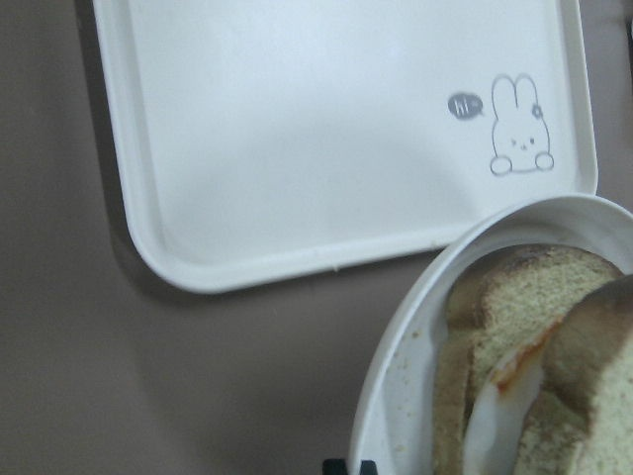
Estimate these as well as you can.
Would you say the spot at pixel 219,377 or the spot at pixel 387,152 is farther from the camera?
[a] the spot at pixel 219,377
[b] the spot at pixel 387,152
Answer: b
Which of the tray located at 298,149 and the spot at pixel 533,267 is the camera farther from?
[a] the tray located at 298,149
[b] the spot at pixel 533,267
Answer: a
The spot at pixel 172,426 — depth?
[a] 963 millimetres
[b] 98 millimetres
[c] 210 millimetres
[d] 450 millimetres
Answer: c
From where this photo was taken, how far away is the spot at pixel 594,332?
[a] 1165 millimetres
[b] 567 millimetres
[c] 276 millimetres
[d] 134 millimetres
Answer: d
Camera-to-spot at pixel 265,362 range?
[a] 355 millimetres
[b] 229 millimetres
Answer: b
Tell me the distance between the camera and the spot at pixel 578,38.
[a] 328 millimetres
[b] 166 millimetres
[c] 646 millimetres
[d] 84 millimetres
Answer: a
